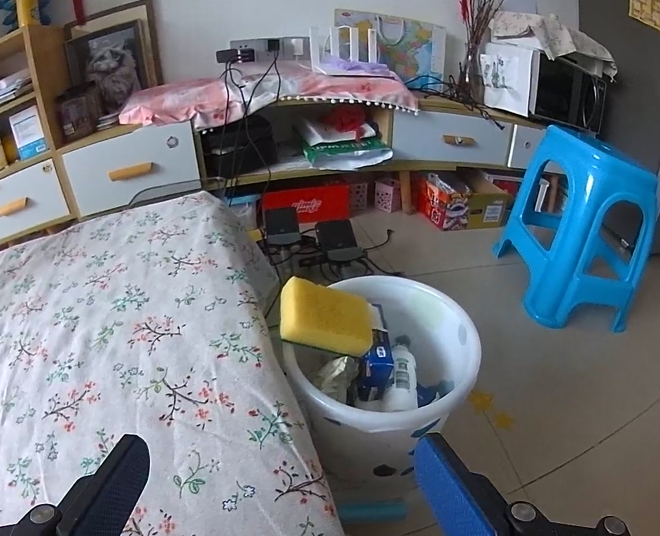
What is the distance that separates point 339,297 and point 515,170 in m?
1.224

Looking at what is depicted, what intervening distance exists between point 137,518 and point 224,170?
89.9 centimetres

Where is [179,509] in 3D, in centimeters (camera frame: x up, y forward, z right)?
(-14.6, 17.4, -9.1)

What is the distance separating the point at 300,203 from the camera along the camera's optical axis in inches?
44.19

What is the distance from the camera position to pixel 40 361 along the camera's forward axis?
272mm

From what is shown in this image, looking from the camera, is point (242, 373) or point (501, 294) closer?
point (242, 373)

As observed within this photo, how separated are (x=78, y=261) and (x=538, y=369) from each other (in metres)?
0.885

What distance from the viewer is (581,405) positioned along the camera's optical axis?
2.003 ft

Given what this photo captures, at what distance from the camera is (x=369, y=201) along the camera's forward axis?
125.8 centimetres

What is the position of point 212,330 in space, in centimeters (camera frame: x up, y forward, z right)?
(-5.5, 31.4, -10.6)

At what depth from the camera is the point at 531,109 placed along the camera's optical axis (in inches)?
41.11

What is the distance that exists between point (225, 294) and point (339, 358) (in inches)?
5.15

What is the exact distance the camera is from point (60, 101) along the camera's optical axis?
734mm

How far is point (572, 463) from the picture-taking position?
1.640 feet

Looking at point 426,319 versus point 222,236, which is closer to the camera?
point 426,319

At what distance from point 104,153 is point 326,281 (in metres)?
0.674

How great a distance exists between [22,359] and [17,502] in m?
0.173

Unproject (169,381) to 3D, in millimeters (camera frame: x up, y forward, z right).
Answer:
(-88, 262, -129)

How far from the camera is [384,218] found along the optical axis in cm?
121.2

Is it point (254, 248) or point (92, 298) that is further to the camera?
point (254, 248)

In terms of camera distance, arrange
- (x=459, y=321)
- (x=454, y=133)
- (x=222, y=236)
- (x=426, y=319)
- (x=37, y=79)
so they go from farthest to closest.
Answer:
1. (x=454, y=133)
2. (x=37, y=79)
3. (x=222, y=236)
4. (x=426, y=319)
5. (x=459, y=321)

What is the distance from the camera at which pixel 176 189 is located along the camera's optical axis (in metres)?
0.906

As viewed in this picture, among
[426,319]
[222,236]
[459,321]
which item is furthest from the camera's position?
[222,236]
